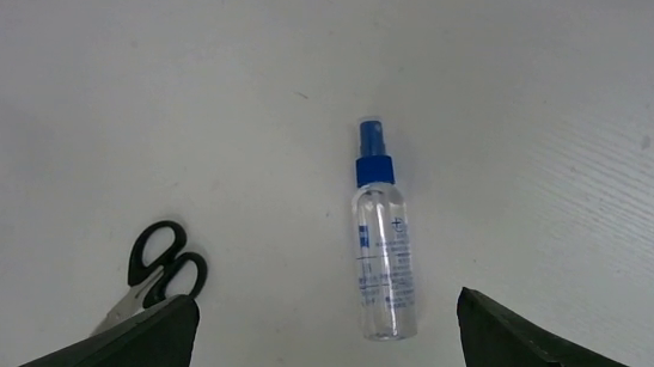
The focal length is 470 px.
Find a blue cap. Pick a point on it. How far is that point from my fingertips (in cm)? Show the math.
Where the fingertips would meet: at (326, 302), depth ≈ 14.9 cm
Blue cap: at (374, 171), depth ≈ 27.5 cm
Forward = object depth - fingertip depth = 27.5 - 14.9 = 12.6 cm
Right of the fingertips ≈ 2.4 cm
Down from the fingertips ≈ -5.9 cm
Straight-line distance = sqrt(forward^2 + right^2 + down^2) = sqrt(12.6^2 + 2.4^2 + (-5.9)^2) = 14.1 cm
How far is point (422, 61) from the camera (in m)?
0.289
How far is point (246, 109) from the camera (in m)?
0.326
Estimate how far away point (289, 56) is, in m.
0.316
